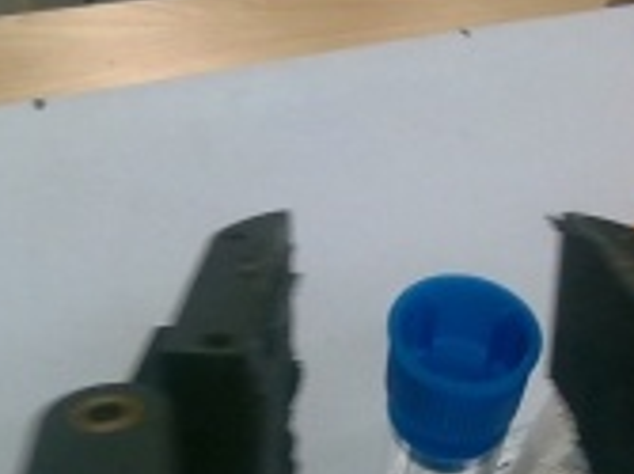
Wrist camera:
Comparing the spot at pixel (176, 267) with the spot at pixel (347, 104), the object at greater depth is the spot at pixel (347, 104).
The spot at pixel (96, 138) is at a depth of 313 mm.
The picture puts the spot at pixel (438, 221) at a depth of 299 mm.
